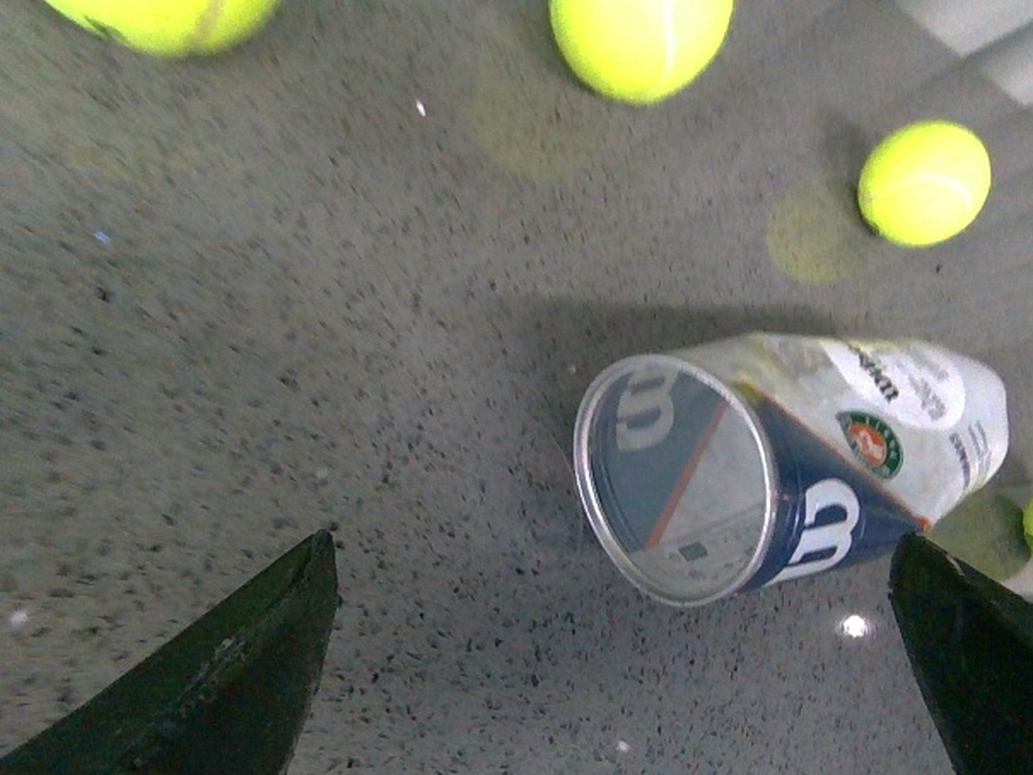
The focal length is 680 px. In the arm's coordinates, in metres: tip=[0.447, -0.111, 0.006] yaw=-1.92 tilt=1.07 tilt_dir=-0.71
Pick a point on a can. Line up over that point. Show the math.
Can: pixel (760, 460)
Where the gripper would land: (364, 633)
Gap right in the picture ≈ 0.074 m
Gap up in the picture ≈ 0.042 m
Picture right, in the arm's axes = (cos(yaw), sin(yaw)) = (cos(-1.92), sin(-1.92)) = (-0.342, -0.940)
Picture up, in the arm's axes = (-sin(yaw), cos(yaw)) = (0.940, -0.342)
Move = gap right * picture right + gap up * picture up = 0.074 * (-0.342, -0.940) + 0.042 * (0.940, -0.342) = (0.014, -0.084) m
Target = tip + move = (0.447, -0.111) + (0.014, -0.084) = (0.461, -0.195) m
Distance to move = sqrt(0.014^2 + (-0.084)^2) = 0.085 m
Lined up to begin with (within 0.02 m)? 0.085 >= 0.02, so no
